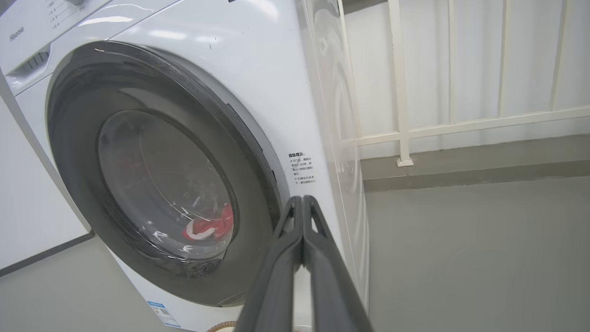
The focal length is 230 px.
**Question:** Depth of the spot at column 84, row 158 from the viewer (centimeters)? Just the number.
**Answer:** 42.3

**Question:** Find the distance between the spot at column 89, row 214 and the camera. I need it in centimeters. Just the number.
**Answer:** 47.3

**Question:** Report the depth value at the spot at column 454, row 101. I need it in centimeters. Just the number.
**Answer:** 109.7

**Question:** Which would the camera see as farther away: the spot at column 406, row 294 or the spot at column 522, row 196?
**Answer:** spot at column 522, row 196

